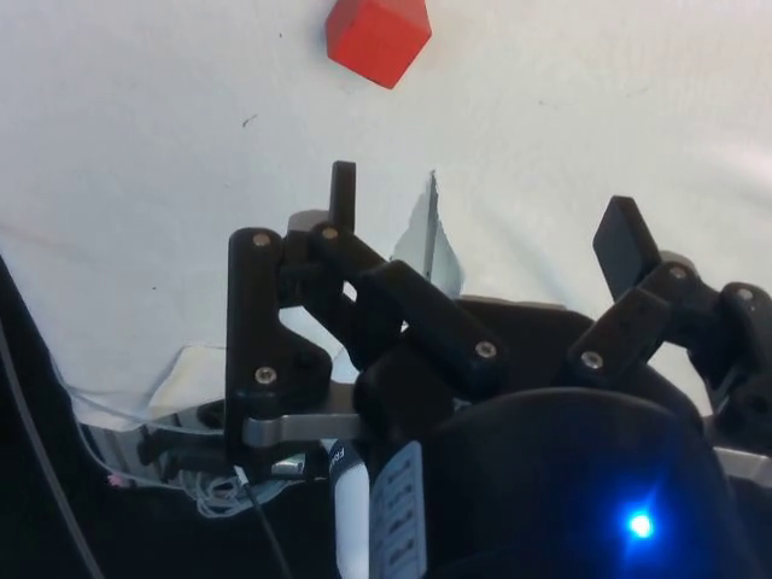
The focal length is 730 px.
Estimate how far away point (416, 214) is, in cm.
64.2
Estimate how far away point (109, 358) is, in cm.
76.5
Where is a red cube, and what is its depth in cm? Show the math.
Location: (378, 36)
Edges: (327, 44), (426, 44)
Apparent size = 426 - 327 = 99 px
Physical size ≈ 6.4 cm
Distance from the camera = focal length × physical size / apparent size = 730 × 6.4 / 99 = 47.2 cm
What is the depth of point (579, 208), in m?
0.65
